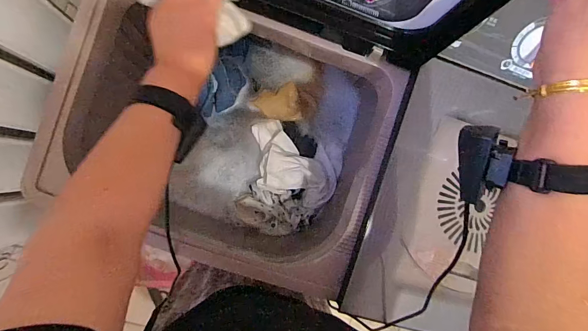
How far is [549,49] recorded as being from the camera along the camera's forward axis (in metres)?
0.268

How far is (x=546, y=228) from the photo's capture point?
276 millimetres

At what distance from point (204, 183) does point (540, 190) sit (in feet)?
2.168

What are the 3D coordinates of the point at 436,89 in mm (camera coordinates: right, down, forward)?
(215, -114, 506)

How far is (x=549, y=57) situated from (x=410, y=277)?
1.240 ft

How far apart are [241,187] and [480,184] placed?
1.852 ft

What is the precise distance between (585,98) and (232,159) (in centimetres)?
66.0

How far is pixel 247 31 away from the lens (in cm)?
51.7

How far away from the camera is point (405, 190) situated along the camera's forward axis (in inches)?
22.44

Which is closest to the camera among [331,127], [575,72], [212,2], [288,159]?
[575,72]

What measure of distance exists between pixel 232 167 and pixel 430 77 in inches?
18.92

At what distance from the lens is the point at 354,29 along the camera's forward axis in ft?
1.590

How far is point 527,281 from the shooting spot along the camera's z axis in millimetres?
284

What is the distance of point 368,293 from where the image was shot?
22.56 inches

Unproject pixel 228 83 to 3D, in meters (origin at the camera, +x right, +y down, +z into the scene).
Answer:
(-0.155, -0.194, 0.792)

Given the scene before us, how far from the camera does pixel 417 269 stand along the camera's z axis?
533 mm

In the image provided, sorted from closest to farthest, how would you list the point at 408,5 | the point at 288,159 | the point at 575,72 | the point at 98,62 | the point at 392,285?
the point at 575,72 → the point at 408,5 → the point at 98,62 → the point at 392,285 → the point at 288,159

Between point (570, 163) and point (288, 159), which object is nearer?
point (570, 163)

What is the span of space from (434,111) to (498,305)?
307 millimetres

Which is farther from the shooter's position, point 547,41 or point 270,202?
point 270,202

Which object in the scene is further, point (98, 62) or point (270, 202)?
point (270, 202)

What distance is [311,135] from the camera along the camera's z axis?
0.821 meters

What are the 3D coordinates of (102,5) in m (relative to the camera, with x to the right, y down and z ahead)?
(-0.276, -0.229, 0.482)
